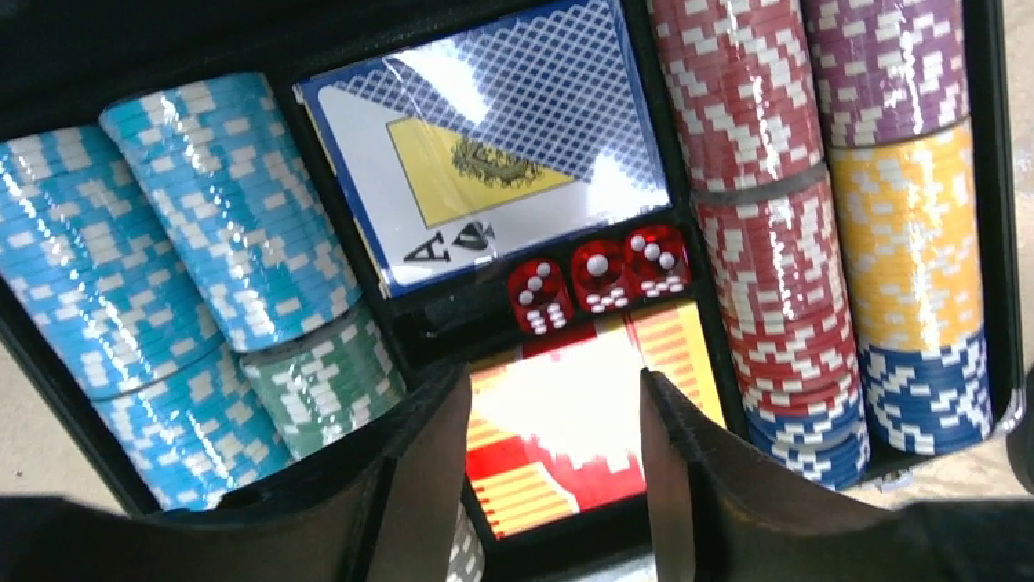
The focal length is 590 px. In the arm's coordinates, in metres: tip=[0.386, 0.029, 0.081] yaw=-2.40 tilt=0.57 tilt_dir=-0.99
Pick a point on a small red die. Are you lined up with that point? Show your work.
Small red die: at (655, 248)
Where the gripper would land: (546, 323)
Gap right in the image ≈ 0.033 m
Gap up in the image ≈ 0.024 m
Image right, in the arm's axes = (cos(yaw), sin(yaw)) = (cos(-2.40), sin(-2.40)) = (-0.737, -0.675)
Image up, in the arm's axes = (-sin(yaw), cos(yaw)) = (0.675, -0.737)
Move = gap right × image right + gap up × image up = 0.033 × (-0.737, -0.675) + 0.024 × (0.675, -0.737) = (-0.008, -0.040) m
Target = tip + move = (0.386, 0.029) + (-0.008, -0.040) = (0.378, -0.011) m
Distance to move = √((-0.008)² + (-0.040)²) = 0.041 m
Lined up (within 0.02 m)? 0.041 ≥ 0.02, so no
